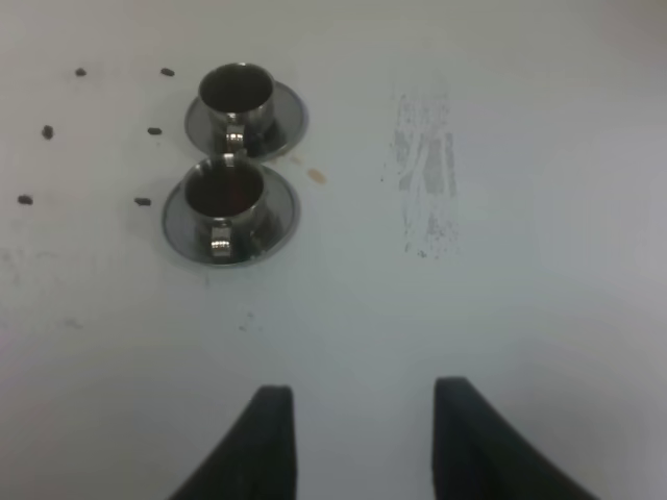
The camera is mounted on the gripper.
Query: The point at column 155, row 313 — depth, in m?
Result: 0.400 meters
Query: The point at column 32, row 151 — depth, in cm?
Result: 47.6 centimeters
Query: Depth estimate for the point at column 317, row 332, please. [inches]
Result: 15.2 inches
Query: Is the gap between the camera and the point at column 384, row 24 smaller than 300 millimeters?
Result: no
